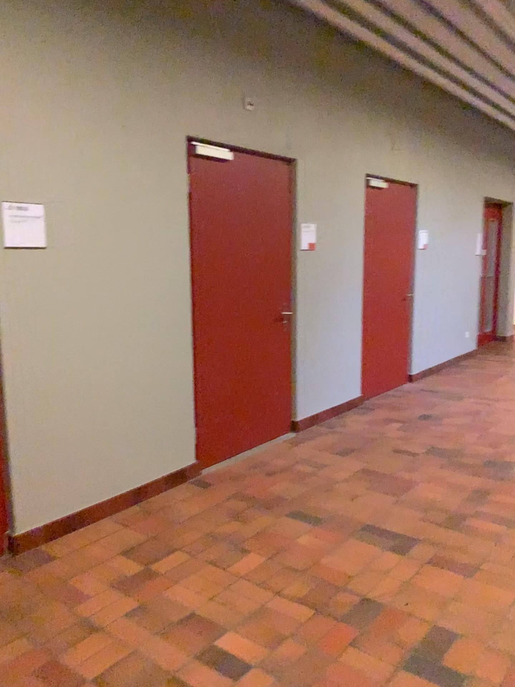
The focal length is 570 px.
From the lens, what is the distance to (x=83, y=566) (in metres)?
2.67

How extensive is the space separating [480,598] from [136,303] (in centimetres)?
229

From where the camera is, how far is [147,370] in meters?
3.44

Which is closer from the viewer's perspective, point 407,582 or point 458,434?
point 407,582

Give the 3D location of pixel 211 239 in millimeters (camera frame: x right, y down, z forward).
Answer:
(-300, -656, 3848)

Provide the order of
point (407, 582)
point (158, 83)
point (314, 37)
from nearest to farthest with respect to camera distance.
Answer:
1. point (407, 582)
2. point (158, 83)
3. point (314, 37)

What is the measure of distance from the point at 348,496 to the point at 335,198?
2.64m

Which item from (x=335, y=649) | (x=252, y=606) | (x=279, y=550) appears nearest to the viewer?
(x=335, y=649)

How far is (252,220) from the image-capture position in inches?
164

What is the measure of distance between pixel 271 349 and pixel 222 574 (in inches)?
85.5

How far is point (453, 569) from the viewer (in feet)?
8.57

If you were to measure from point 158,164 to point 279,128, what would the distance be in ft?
4.23

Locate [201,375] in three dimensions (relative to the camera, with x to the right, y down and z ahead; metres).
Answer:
(-0.37, 0.27, 3.85)

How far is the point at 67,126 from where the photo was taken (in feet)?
9.40

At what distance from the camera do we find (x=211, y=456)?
13.1 feet

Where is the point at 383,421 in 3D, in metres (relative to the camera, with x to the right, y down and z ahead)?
(1.11, 0.74, 4.96)

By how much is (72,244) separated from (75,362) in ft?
2.03

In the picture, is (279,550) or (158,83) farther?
(158,83)

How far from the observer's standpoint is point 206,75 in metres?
3.64

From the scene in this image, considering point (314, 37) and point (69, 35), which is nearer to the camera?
point (69, 35)

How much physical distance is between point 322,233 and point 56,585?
11.1ft

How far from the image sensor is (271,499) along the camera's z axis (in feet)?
11.2

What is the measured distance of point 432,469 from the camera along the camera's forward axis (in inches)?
150
